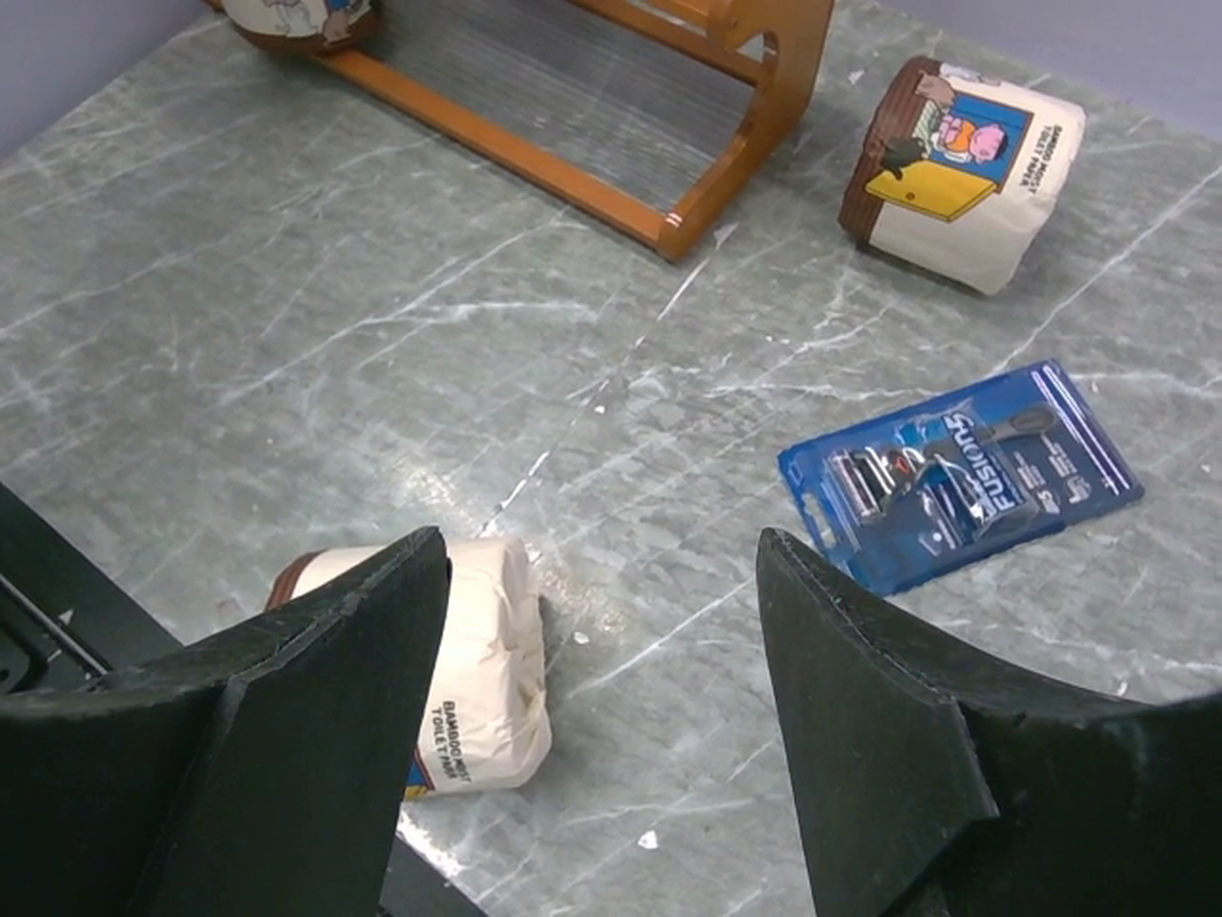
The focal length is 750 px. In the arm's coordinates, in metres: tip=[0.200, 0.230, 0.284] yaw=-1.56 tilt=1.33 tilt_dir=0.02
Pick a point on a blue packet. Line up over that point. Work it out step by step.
Blue packet: pixel (999, 463)
Where the gripper would land: (642, 715)
Error right in the image ≈ 0.205 m
Error up in the image ≈ 0.134 m
Image right, in the arm's axes = (cos(yaw), sin(yaw)) = (cos(-1.56), sin(-1.56)) = (0.011, -1.000)
Image up, in the arm's axes = (-sin(yaw), cos(yaw)) = (1.000, 0.011)
Move = error right · image right + error up · image up = 0.205 · (0.011, -1.000) + 0.134 · (1.000, 0.011) = (0.136, -0.204) m
Goal = tip + move = (0.200, 0.230) + (0.136, -0.204) = (0.336, 0.026) m
Distance to move = √(0.136² + (-0.204)²) = 0.245 m
Lined up already (within 0.02 m)? 0.245 ≥ 0.02, so no
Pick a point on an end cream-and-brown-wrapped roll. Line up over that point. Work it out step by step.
End cream-and-brown-wrapped roll: pixel (969, 153)
Where the gripper would land: (642, 715)
Error right in the image ≈ 0.192 m
Error up in the image ≈ 0.293 m
Image right, in the arm's axes = (cos(yaw), sin(yaw)) = (cos(-1.56), sin(-1.56)) = (0.011, -1.000)
Image up, in the arm's axes = (-sin(yaw), cos(yaw)) = (1.000, 0.011)
Move = error right · image right + error up · image up = 0.192 · (0.011, -1.000) + 0.293 · (1.000, 0.011) = (0.295, -0.189) m
Goal = tip + move = (0.200, 0.230) + (0.295, -0.189) = (0.495, 0.041) m
Distance to move = √(0.295² + (-0.189)²) = 0.350 m
Lined up already (within 0.02 m)? 0.350 ≥ 0.02, so no
